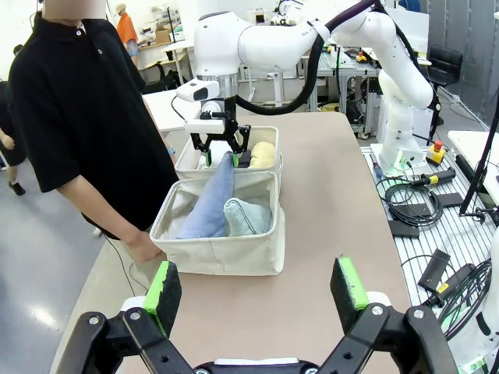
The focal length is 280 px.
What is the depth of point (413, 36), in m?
1.83
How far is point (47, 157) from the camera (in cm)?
51.0
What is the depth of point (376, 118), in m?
2.47
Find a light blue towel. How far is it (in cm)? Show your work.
Position in the image: (248, 218)
Edge pixels: (247, 202), (247, 234)
Apparent span = 234 - 202 = 32 px
Real span ≈ 6.4 cm
Depth = focal length × real span / apparent span = 280 × 6.4 / 32 = 56.0 cm
